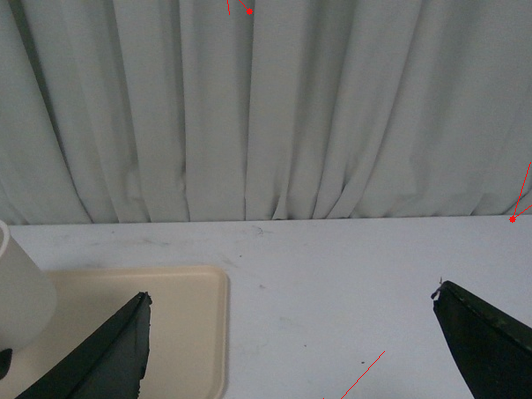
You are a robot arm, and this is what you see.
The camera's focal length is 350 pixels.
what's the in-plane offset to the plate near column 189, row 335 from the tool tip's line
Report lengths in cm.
left 8.1 / down 26.3
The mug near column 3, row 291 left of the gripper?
Yes.
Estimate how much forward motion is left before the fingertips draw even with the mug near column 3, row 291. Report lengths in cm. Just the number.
13.6
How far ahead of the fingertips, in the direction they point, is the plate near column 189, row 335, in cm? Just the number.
21.4
